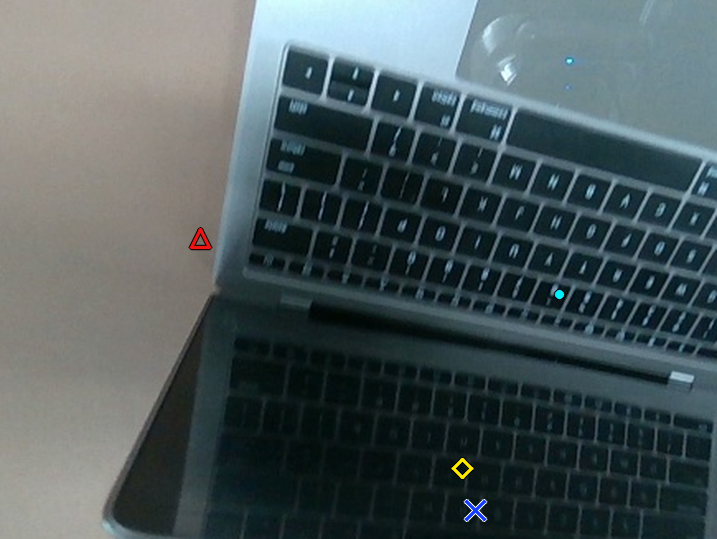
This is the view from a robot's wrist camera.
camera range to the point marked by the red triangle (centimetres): 30.2
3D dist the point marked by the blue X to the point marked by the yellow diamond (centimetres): 2.3
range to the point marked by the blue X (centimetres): 20.2
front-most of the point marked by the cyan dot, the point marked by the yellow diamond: point marked by the yellow diamond
